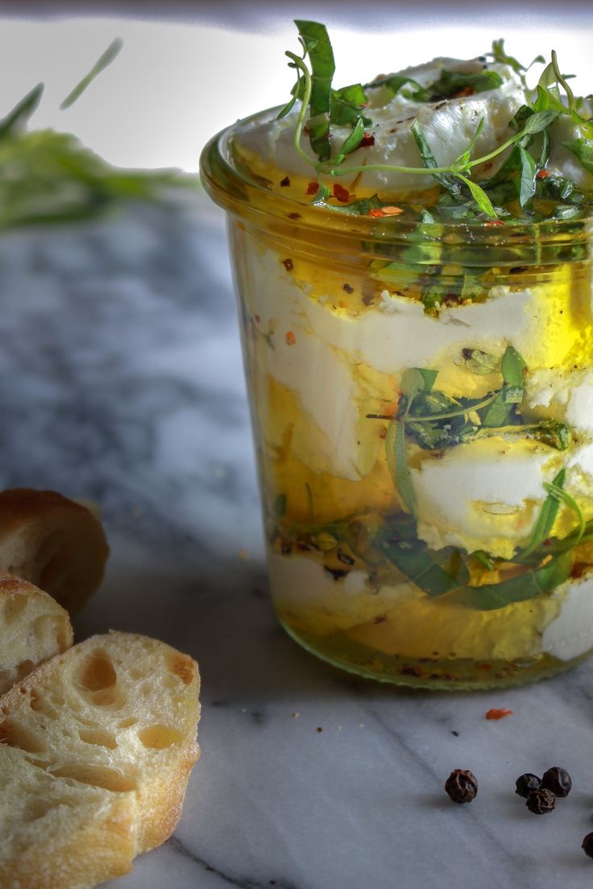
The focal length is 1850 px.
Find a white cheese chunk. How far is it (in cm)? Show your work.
Position in the image: (396, 128)
Edges: (247, 150), (524, 99)
Apparent size = sqrt((524 - 247)^2 + (150 - 99)^2) = 282 px
Actual size: about 4.8 cm
Distance from the camera = focal length * actual size / apparent size = 1850 * 4.8 / 282 = 31.5 cm
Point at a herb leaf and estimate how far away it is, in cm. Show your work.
Position in the image: (319, 83)
Edges: (314, 22), (323, 159)
Apparent size = sqrt((323 - 314)^2 + (159 - 22)^2) = 137 px
Actual size: about 2.4 cm
Distance from the camera = focal length * actual size / apparent size = 1850 * 2.4 / 137 = 32.4 cm
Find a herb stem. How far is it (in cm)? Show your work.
Position in the image: (302, 107)
Edges: (297, 55), (307, 163)
Apparent size = sqrt((307 - 297)^2 + (163 - 55)^2) = 108 px
Actual size: about 1.8 cm
Distance from the camera = focal length * actual size / apparent size = 1850 * 1.8 / 108 = 30.8 cm
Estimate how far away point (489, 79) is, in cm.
33.0
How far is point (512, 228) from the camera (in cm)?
29.9
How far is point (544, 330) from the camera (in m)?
0.31
